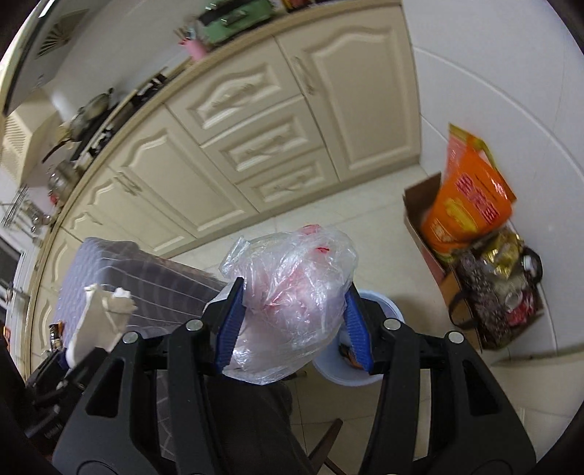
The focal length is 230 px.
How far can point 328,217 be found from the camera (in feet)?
3.354

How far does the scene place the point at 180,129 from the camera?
666 millimetres

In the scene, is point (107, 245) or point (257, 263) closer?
point (257, 263)

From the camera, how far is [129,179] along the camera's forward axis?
2.544 feet

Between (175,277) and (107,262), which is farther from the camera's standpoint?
(175,277)

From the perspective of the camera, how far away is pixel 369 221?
0.929 metres

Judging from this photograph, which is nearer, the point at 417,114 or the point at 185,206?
the point at 417,114

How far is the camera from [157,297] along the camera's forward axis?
0.327m

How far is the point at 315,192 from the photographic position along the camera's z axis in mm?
1026

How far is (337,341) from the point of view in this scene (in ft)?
2.224

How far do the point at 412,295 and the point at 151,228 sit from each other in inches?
50.42

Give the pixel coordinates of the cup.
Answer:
[98, 314]

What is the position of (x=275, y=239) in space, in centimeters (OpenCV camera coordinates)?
(-1.0, 0.8, 12.7)

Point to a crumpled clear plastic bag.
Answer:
(292,292)

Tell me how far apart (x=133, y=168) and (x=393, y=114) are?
1.059 metres

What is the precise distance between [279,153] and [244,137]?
148 millimetres

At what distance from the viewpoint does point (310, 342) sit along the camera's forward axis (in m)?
0.099

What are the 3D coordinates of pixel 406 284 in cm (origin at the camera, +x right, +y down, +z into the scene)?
(41.7, 21.5, 73.4)

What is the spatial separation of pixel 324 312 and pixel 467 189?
2.064ft
